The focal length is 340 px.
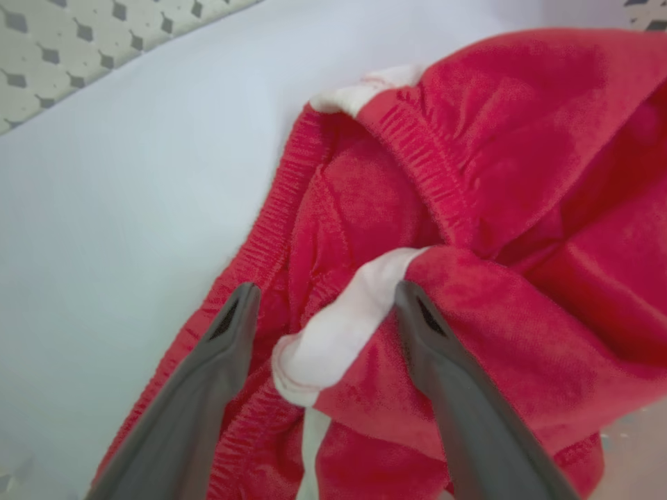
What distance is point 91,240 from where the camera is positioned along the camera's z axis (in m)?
0.127

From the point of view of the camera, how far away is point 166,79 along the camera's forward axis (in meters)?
0.133

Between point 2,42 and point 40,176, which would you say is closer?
point 2,42

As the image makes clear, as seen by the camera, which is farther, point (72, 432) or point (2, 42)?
point (72, 432)

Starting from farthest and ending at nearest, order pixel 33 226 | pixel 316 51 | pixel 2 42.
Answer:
pixel 316 51
pixel 33 226
pixel 2 42

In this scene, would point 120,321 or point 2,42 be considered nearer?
point 2,42

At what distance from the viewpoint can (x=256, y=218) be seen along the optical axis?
5.42 inches

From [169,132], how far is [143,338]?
0.083 m

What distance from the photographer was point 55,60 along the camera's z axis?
0.119 m

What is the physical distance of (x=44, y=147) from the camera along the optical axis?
0.120 m

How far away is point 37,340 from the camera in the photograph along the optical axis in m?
0.121

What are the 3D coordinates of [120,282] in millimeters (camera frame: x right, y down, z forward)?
(-84, 13, 130)

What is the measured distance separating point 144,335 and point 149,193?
0.057m

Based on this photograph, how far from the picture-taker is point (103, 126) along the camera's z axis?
0.127 m

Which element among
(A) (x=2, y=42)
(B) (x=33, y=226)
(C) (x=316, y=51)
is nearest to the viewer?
(A) (x=2, y=42)

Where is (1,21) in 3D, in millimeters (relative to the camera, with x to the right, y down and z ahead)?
(-98, -68, 94)

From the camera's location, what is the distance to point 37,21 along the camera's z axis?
10.3 centimetres

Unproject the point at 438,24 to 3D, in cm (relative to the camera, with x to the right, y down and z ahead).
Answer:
(4.6, -9.8, 15.1)

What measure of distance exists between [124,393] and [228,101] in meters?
0.125

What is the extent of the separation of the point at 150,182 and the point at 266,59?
6.9cm

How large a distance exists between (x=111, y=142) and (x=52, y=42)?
0.120 feet

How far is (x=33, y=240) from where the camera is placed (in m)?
0.120

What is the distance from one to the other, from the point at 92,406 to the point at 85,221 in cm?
7.3
